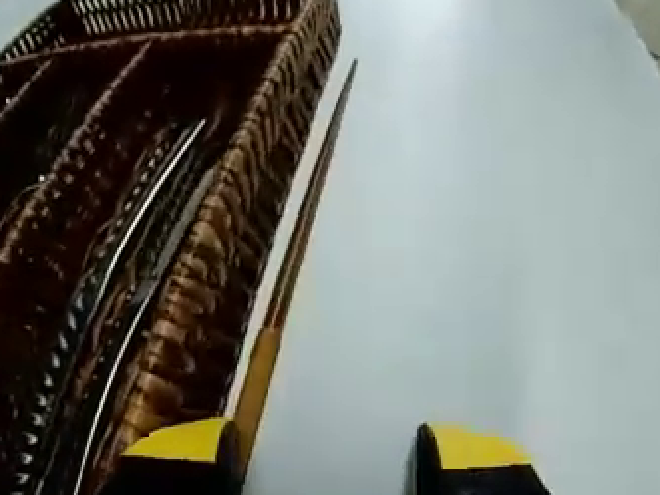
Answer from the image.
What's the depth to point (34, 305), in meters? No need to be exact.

about 0.14 m

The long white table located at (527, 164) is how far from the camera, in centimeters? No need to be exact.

about 19 cm

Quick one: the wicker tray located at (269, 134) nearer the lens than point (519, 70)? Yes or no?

yes

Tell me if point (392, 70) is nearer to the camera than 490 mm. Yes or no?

yes

